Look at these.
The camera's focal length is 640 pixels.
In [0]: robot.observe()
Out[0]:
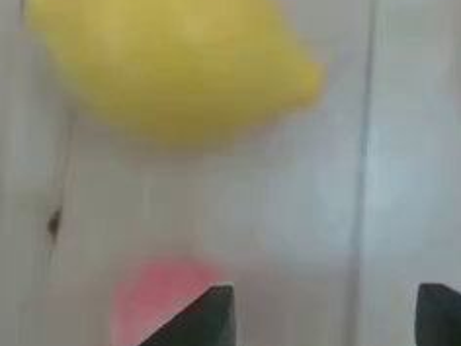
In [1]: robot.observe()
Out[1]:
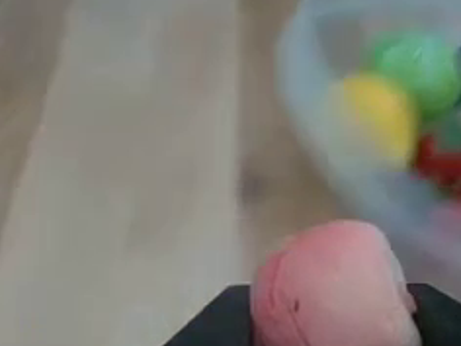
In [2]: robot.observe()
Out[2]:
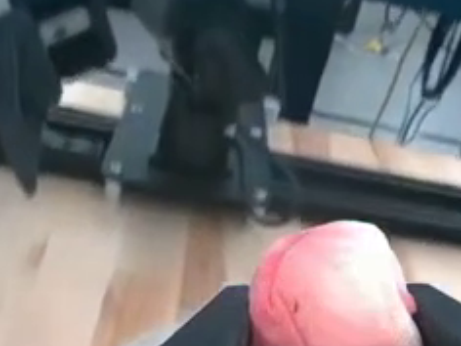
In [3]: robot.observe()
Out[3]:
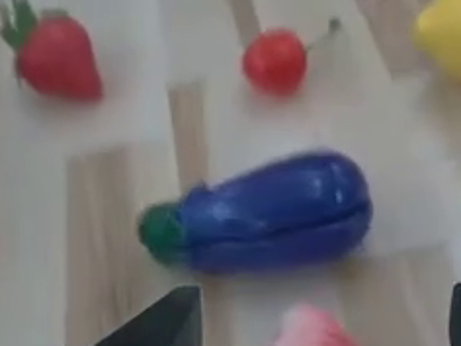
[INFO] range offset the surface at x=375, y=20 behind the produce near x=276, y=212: 8.2 centimeters
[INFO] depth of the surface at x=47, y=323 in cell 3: 20.7 centimeters
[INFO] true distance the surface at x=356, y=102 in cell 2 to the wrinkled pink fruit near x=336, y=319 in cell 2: 263.8 centimeters
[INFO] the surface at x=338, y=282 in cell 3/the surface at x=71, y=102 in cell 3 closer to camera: the surface at x=338, y=282 in cell 3
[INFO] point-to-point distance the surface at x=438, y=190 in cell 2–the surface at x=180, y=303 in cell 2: 27.6 centimeters
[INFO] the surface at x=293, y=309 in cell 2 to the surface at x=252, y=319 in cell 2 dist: 0.7 centimeters
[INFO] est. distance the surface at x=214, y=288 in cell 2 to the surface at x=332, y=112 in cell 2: 219.9 centimeters
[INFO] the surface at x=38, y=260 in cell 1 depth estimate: 23.3 centimeters
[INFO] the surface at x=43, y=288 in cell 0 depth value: 15.4 centimeters
